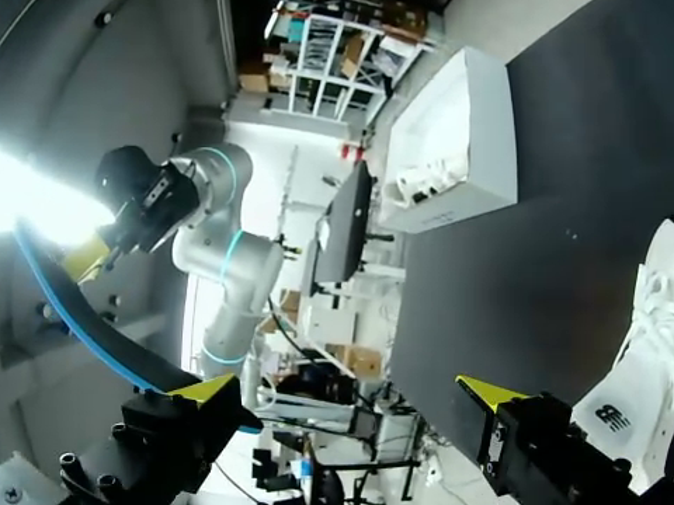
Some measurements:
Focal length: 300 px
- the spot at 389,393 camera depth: 2.06 m
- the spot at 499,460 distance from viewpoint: 0.06 m
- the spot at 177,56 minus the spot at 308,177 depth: -1.71 m
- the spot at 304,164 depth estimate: 4.85 m
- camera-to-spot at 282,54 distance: 3.49 m
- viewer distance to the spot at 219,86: 4.01 m
